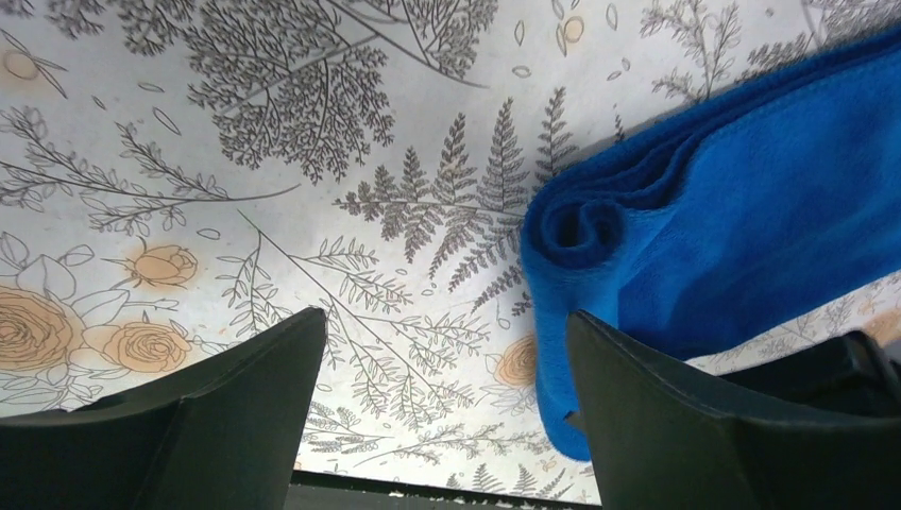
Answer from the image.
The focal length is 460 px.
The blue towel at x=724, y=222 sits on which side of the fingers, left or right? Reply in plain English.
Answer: To grasp the blue towel at x=724, y=222, the jaws have to slide right.
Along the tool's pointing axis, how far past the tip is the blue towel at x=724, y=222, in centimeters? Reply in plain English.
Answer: The forward offset of the blue towel at x=724, y=222 from the gripper's fingertips along the gripper's pointing direction is 6.7cm.
